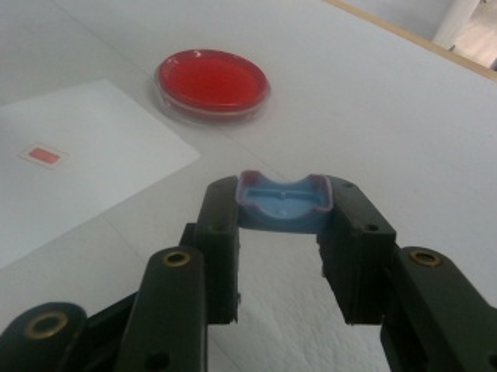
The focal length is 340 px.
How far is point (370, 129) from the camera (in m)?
0.248
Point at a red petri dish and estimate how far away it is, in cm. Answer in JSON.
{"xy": [212, 84], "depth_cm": 22.9}
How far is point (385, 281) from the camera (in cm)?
6.8
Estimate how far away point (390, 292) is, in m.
0.067
